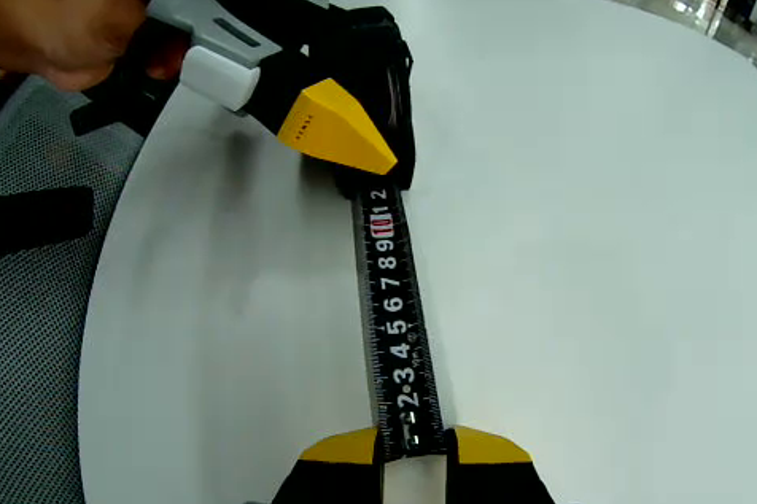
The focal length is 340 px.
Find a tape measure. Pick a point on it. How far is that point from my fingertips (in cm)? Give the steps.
Where the fingertips would meet: pixel (426, 415), depth ≈ 12.5 cm
Tape measure: pixel (409, 422), depth ≈ 10.8 cm
Forward = object depth − fingertip depth = 10.8 − 12.5 = -1.7 cm
Right of the fingertips ≈ -0.7 cm
Down from the fingertips ≈ -0.6 cm
Distance = √(forward² + right² + down²) = √((-1.7)² + (-0.7)² + (-0.6)²) = 1.9 cm
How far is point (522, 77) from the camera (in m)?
0.225
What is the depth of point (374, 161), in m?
0.136
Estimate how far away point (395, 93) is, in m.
0.142
